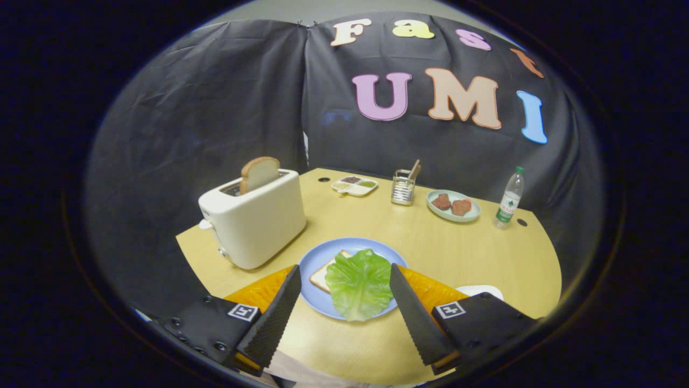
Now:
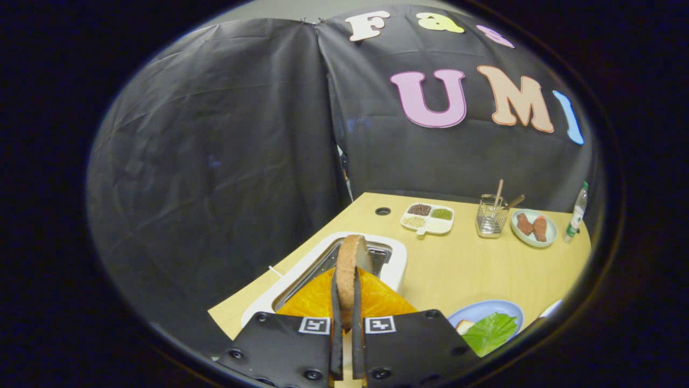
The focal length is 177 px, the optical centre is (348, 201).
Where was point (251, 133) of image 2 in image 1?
[236, 115]
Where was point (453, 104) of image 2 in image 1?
[397, 101]
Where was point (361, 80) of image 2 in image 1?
[330, 78]
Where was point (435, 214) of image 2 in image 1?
[361, 183]
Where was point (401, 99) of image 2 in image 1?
[357, 96]
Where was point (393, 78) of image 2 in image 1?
[354, 79]
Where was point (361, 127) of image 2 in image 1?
[322, 117]
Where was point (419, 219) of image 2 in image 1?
[345, 185]
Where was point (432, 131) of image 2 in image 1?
[377, 122]
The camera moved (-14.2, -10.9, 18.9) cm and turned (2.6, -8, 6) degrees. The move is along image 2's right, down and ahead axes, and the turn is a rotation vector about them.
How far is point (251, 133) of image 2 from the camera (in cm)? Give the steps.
Same point in image 1: (236, 115)
Lens distortion: too large to triangulate
Estimated depth ≈ 50.0 cm
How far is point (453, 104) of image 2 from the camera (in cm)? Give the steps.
Same point in image 1: (397, 101)
Lens distortion: too large to triangulate
Estimated depth ≈ 53.9 cm
